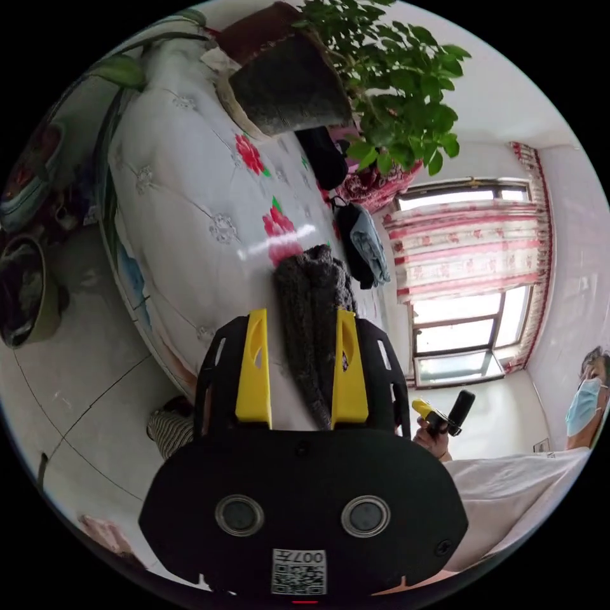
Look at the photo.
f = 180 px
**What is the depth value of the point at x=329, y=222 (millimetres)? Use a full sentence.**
The range from the camera to the point at x=329, y=222 is 512 mm.

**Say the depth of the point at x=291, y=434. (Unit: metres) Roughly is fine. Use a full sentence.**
The estimated depth of the point at x=291, y=434 from the camera is 0.05 m.

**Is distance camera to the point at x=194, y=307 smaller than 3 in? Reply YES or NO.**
NO

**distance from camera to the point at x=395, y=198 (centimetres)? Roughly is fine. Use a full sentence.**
The camera is separated from the point at x=395, y=198 by 144 cm.

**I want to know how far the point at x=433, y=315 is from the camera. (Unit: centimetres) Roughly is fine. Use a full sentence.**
The camera is separated from the point at x=433, y=315 by 204 cm.

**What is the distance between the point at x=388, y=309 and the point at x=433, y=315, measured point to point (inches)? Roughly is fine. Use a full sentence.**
The 3D distance between the point at x=388, y=309 and the point at x=433, y=315 comes to 27 in.

